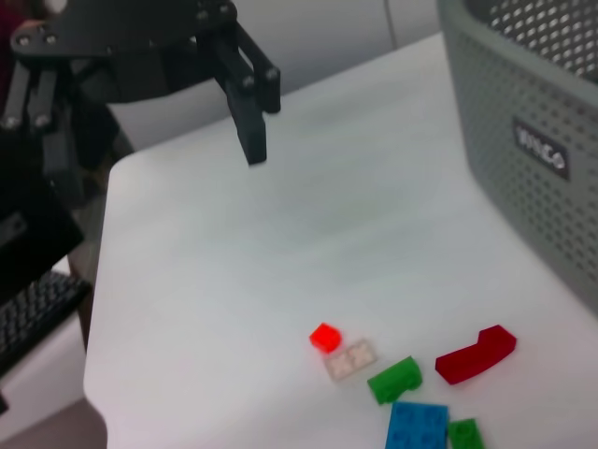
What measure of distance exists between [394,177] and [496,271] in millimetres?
153

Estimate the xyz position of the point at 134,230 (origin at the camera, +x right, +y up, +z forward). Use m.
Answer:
(-0.176, -0.003, 0.586)

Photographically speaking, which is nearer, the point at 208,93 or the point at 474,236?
the point at 474,236

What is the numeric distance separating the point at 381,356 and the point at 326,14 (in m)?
0.517

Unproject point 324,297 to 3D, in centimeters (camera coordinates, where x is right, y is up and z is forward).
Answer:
(1.5, -5.3, 42.5)

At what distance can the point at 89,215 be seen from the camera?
2.196 m

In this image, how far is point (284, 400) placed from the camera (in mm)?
365

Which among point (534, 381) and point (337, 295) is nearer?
point (534, 381)

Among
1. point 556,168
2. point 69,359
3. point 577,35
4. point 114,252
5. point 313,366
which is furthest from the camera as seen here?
point 69,359

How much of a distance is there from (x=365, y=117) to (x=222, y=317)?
292mm

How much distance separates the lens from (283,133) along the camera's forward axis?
0.651 meters

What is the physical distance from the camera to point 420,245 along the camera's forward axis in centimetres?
43.6

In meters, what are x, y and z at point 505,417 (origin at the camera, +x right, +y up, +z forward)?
(0.109, -0.103, 0.311)

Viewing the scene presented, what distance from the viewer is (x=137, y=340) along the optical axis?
0.453 m

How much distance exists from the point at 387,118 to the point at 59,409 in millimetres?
529

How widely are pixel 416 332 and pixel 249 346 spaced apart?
12.1cm

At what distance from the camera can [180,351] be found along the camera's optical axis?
0.429 metres

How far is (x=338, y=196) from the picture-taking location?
520mm

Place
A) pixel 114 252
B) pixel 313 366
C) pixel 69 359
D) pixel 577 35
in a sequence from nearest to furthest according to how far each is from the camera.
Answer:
pixel 313 366 < pixel 577 35 < pixel 114 252 < pixel 69 359

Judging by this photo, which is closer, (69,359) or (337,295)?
(337,295)

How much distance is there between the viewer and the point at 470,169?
46.8cm

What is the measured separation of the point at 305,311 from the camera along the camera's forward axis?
42.0cm

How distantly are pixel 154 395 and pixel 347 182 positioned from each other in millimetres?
253
